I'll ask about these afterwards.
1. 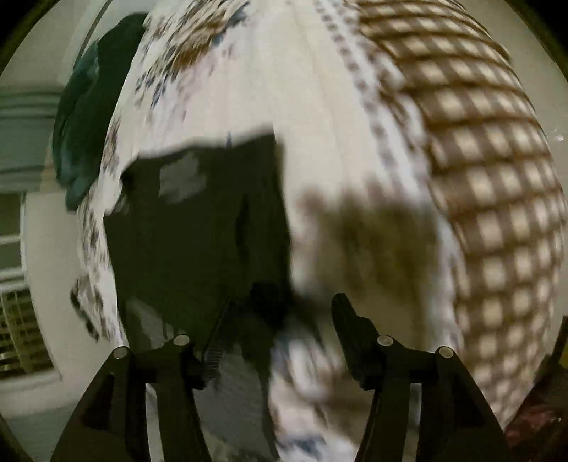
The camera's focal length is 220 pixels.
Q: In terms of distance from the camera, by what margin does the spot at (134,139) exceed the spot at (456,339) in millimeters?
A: 271 mm
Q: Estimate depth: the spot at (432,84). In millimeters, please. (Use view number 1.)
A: 88 mm
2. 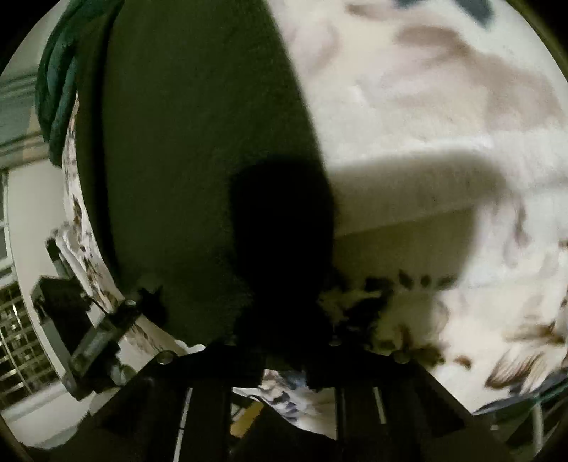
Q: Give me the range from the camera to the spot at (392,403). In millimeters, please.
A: 46 mm
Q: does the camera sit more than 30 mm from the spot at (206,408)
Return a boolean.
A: true
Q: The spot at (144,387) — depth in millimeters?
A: 48 mm
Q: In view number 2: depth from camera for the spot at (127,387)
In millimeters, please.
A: 46 mm
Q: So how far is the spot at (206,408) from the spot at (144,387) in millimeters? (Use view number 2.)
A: 24 mm
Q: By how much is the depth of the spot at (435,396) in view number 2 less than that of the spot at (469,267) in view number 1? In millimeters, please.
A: 48 mm
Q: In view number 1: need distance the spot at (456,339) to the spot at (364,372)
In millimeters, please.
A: 92 mm
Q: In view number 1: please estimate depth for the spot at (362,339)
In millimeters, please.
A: 73 mm
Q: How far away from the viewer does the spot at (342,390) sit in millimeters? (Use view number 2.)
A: 54 mm
